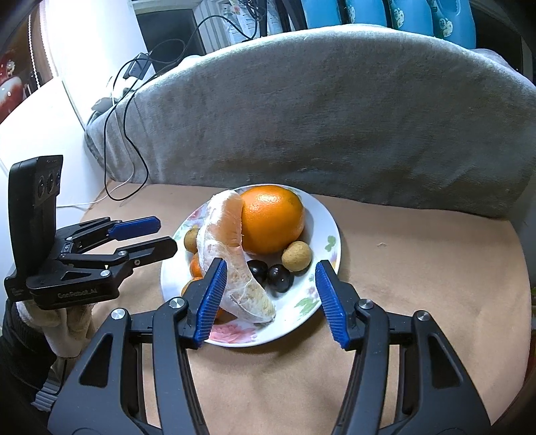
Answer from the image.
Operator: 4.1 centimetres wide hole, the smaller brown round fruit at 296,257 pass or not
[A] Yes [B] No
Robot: A
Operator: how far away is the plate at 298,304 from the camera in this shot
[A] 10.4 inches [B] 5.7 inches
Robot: B
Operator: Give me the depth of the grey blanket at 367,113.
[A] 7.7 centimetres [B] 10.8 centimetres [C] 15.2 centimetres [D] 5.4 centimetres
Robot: C
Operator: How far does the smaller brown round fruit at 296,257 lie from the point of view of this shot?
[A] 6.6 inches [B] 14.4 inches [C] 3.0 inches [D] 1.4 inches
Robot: A
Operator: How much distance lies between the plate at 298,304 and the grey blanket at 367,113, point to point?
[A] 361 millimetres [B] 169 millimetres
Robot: B
